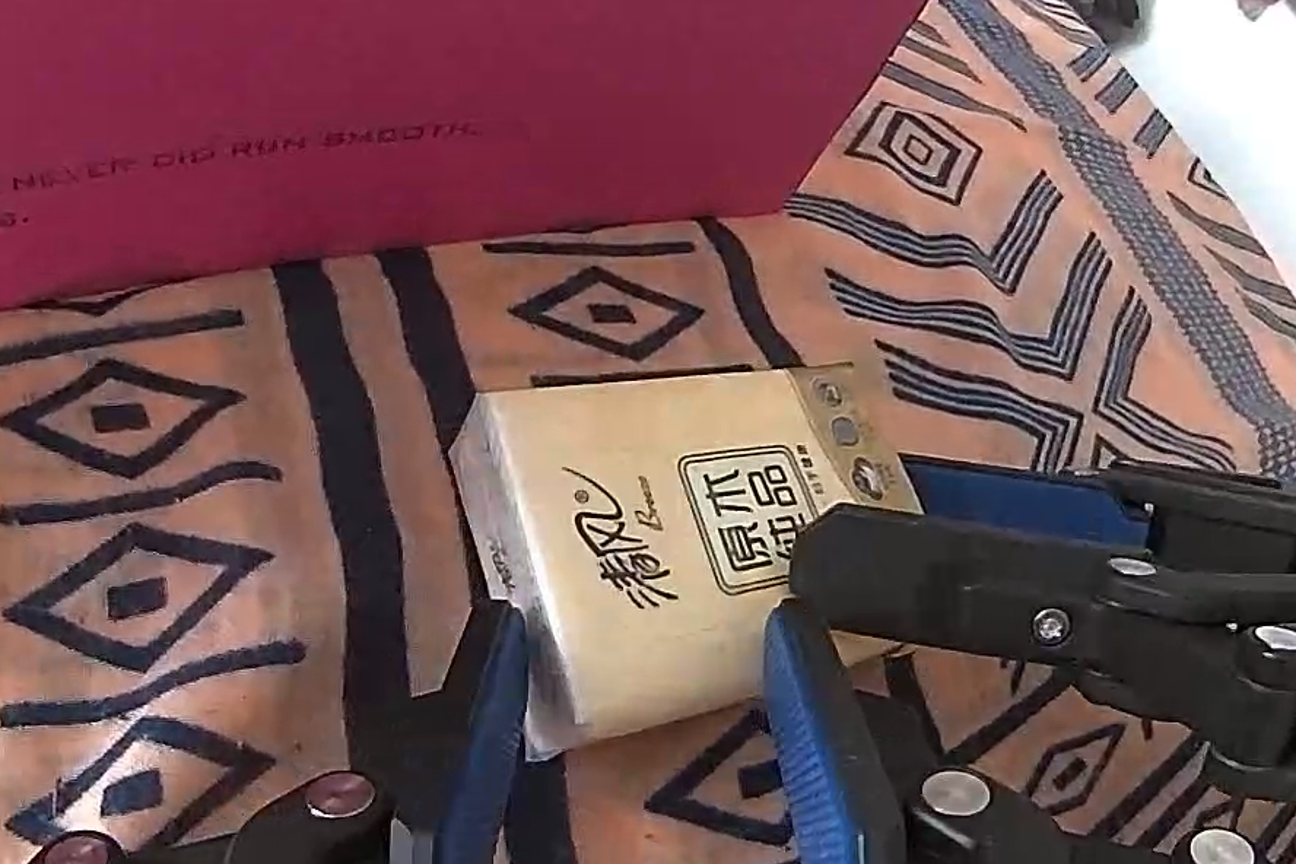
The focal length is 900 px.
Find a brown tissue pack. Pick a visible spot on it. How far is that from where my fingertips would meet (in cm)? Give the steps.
Where the fingertips would meet: at (648, 634), depth ≈ 13.1 cm
Brown tissue pack: at (639, 513), depth ≈ 12.8 cm
Ahead = object depth - fingertip depth = 12.8 - 13.1 = -0.3 cm
Right of the fingertips ≈ -0.1 cm
Down from the fingertips ≈ -1.9 cm
Distance = √(ahead² + right² + down²) = √((-0.3)² + (-0.1)² + (-1.9)²) = 1.9 cm
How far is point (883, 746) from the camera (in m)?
0.086
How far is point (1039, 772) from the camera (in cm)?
15.8
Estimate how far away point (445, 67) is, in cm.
13.8
